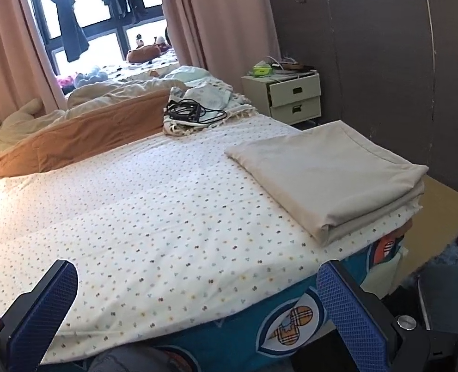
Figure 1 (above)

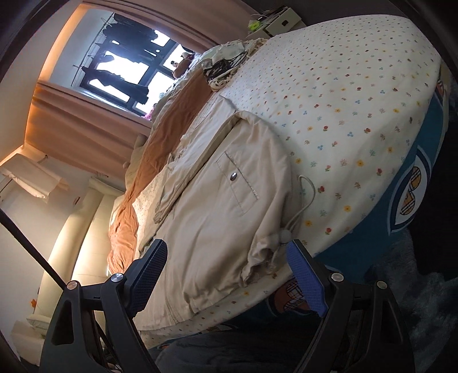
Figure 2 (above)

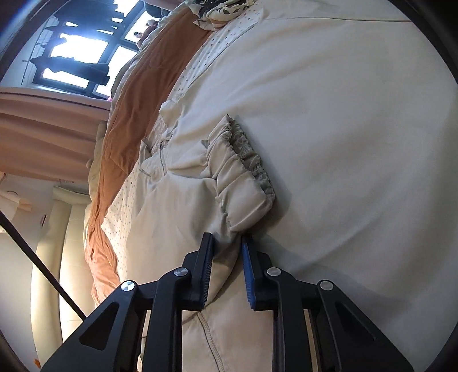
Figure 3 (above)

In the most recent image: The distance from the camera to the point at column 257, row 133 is five inches.
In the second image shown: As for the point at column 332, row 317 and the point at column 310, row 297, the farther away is the point at column 310, row 297.
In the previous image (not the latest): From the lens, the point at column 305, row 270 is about three inches away.
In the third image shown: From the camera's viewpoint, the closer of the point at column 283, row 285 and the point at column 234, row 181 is the point at column 283, row 285.
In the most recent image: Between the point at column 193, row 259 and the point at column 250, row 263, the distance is one inch.
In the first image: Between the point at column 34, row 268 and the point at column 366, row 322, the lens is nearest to the point at column 366, row 322.
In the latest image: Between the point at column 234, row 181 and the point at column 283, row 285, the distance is three inches.
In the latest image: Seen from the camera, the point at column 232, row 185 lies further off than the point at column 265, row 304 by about two inches.
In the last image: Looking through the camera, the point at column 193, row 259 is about three inches away.
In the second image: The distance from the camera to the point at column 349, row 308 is two inches.
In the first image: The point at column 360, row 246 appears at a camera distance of sixteen inches.
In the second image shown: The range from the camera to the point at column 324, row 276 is three inches.
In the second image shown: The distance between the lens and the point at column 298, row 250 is four inches.
